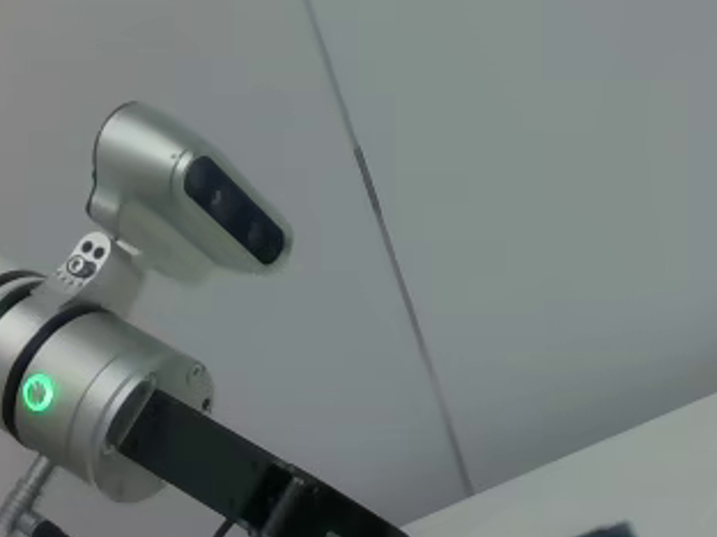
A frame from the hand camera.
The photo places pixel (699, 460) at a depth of 79.6 cm.
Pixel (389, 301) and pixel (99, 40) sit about 24.4 cm from each other.
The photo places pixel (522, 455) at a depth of 93.7 cm.
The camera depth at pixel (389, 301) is 90.2 cm.
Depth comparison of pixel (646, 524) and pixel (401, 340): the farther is pixel (401, 340).
